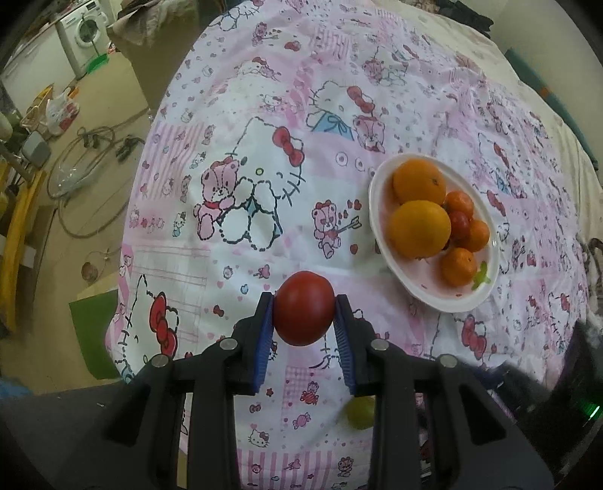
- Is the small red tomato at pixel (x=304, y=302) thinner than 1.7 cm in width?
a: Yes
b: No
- b
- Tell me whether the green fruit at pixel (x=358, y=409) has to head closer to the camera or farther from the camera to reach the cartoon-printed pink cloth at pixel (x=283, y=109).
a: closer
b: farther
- b
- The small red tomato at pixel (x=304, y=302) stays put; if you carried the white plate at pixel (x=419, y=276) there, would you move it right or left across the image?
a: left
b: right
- a
